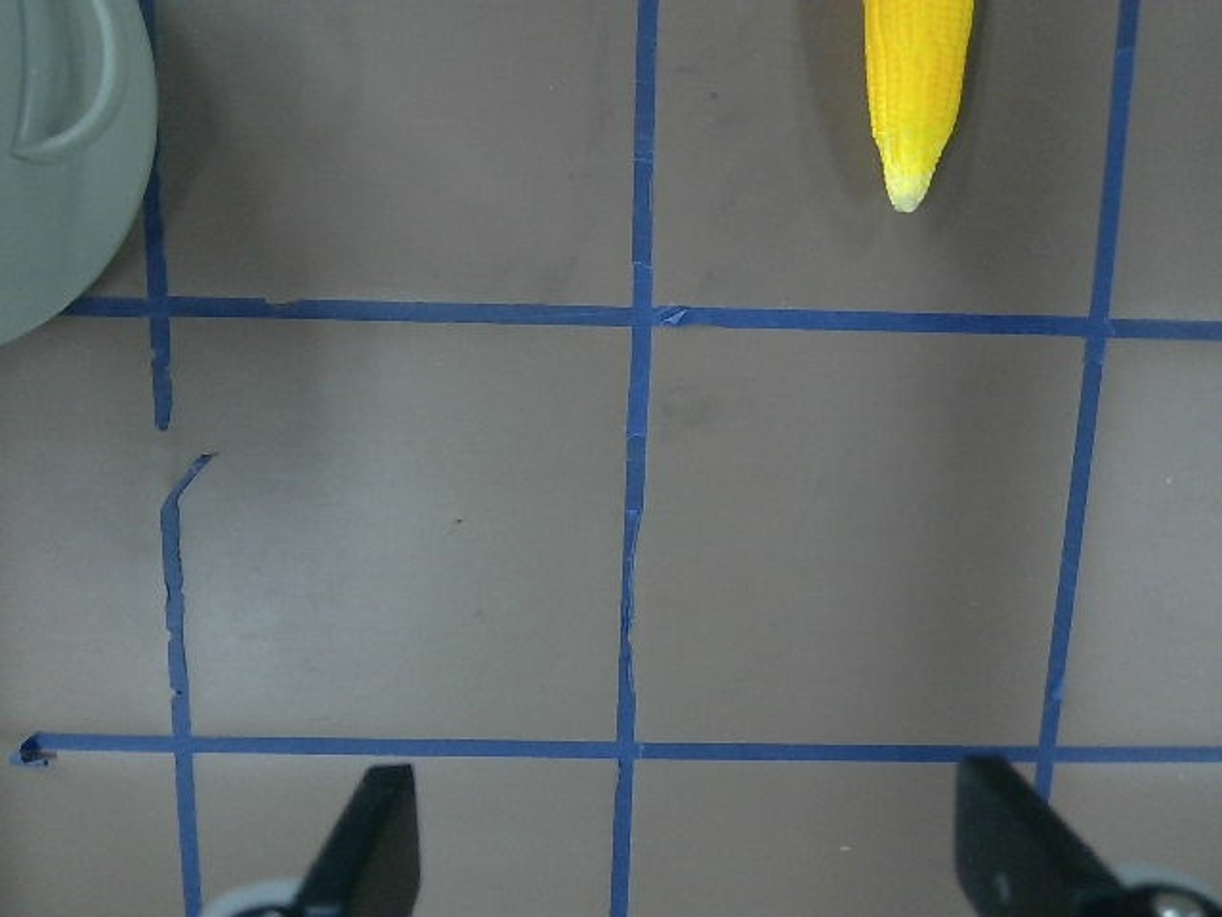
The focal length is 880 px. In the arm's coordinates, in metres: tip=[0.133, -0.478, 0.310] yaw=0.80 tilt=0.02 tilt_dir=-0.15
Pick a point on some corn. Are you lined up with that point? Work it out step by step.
Corn: at (913, 37)
Spot straight below the gripper: (633, 504)
Offset right in the picture ~ 0.127 m
Offset up in the picture ~ 0.218 m
Picture right, in the arm's axes = (cos(yaw), sin(yaw)) = (cos(0.80), sin(0.80)) = (0.697, 0.717)
Picture up, in the arm's axes = (-sin(yaw), cos(yaw)) = (-0.717, 0.697)
Move = offset right * picture right + offset up * picture up = 0.127 * (0.697, 0.717) + 0.218 * (-0.717, 0.697) = (-0.068, 0.243) m
Goal = tip + move = (0.133, -0.478) + (-0.068, 0.243) = (0.065, -0.235) m
Distance to move = sqrt((-0.068)**2 + 0.243**2) = 0.252 m
Lined up (within 0.02 m)? 0.252 >= 0.02, so no
